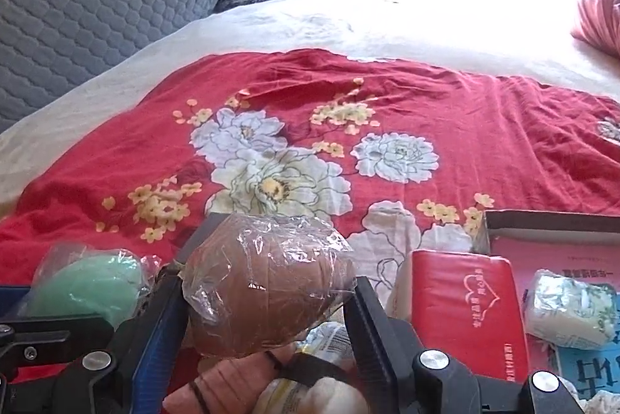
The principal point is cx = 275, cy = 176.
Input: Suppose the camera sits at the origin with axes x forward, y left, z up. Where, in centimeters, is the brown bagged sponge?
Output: (9.5, 0.1, -2.8)
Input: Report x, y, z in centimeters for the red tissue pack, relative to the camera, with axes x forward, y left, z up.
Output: (16.9, -9.9, -6.8)
